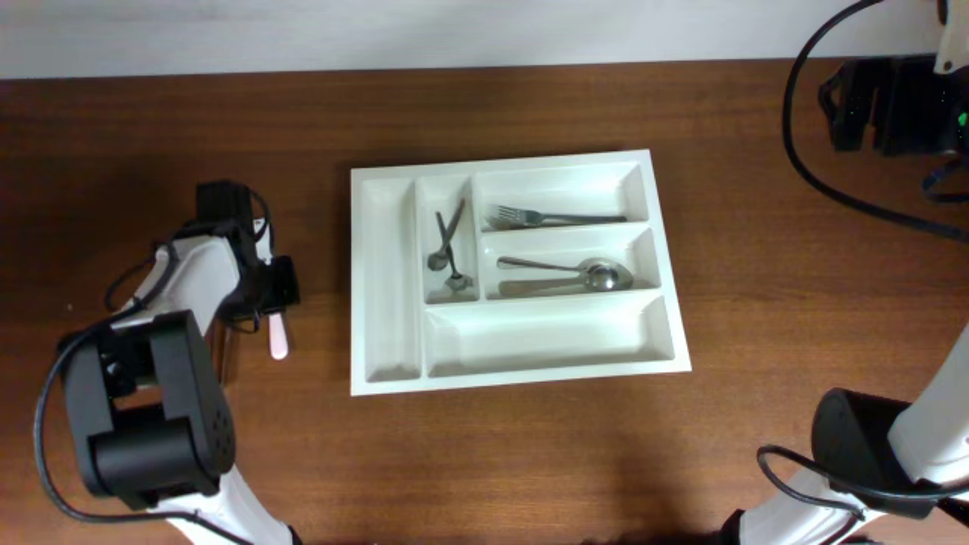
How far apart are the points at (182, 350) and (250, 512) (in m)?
0.199
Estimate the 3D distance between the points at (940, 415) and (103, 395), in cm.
54.4
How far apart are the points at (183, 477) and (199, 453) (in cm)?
2.5
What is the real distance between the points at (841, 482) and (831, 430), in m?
0.042
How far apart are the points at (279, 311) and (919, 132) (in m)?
0.700
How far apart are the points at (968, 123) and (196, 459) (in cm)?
55.8
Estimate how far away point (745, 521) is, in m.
0.680
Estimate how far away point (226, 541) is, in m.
0.579
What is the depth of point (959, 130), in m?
0.445
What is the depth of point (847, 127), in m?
0.512
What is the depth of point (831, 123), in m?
0.534
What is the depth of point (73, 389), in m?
0.479
